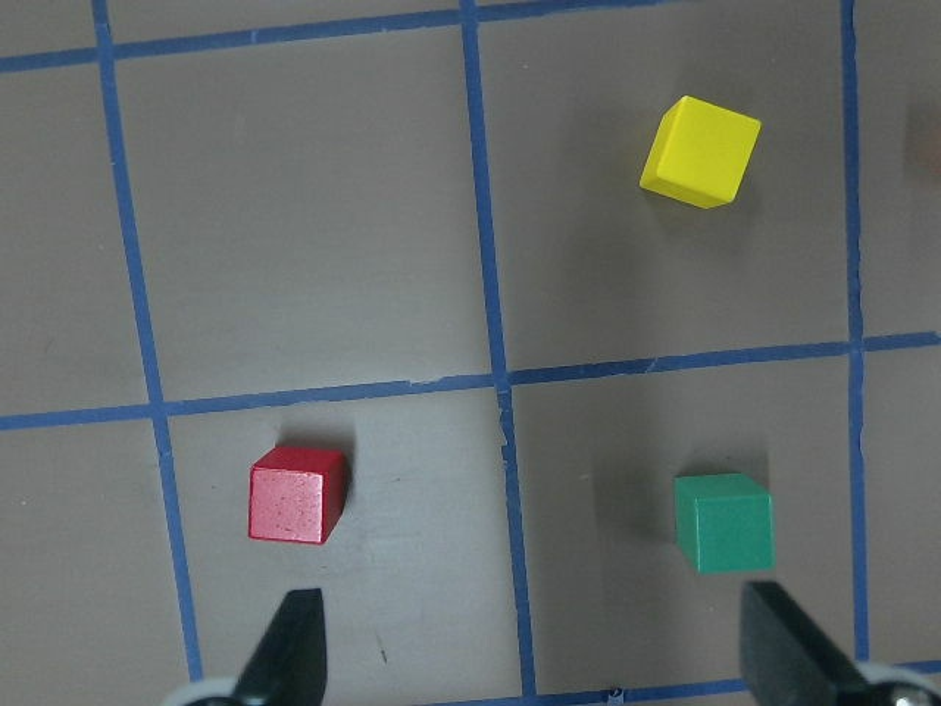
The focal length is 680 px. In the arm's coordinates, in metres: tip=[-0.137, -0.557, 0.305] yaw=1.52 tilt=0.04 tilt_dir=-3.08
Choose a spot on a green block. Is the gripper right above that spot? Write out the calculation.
Green block: at (724, 511)
Spot straight below the gripper: (498, 407)
Gap right in the image ≈ 0.138 m
Gap up in the image ≈ -0.060 m
Image right, in the arm's axes = (cos(yaw), sin(yaw)) = (cos(1.52), sin(1.52)) = (0.051, 0.999)
Image up, in the arm's axes = (-sin(yaw), cos(yaw)) = (-0.999, 0.051)
Move = gap right · image right + gap up · image up = 0.138 · (0.051, 0.999) + (-0.060) · (-0.999, 0.051) = (0.067, 0.135) m
Goal = tip + move = (-0.137, -0.557) + (0.067, 0.135) = (-0.070, -0.422) m
Length of the move = √(0.067² + 0.135²) = 0.151 m
Lined up (within 0.02 m)? 0.151 ≥ 0.02, so no
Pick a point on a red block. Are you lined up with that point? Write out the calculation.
Red block: at (299, 484)
Spot straight below the gripper: (498, 407)
Gap right in the image ≈ -0.125 m
Gap up in the image ≈ -0.038 m
Image right, in the arm's axes = (cos(yaw), sin(yaw)) = (cos(1.52), sin(1.52)) = (0.051, 0.999)
Image up, in the arm's axes = (-sin(yaw), cos(yaw)) = (-0.999, 0.051)
Move = gap right · image right + gap up · image up = -0.125 · (0.051, 0.999) + (-0.038) · (-0.999, 0.051) = (0.032, -0.127) m
Goal = tip + move = (-0.137, -0.557) + (0.032, -0.127) = (-0.105, -0.684) m
Length of the move = √(0.032² + (-0.127)²) = 0.131 m
Lined up (within 0.02 m)? 0.131 ≥ 0.02, so no
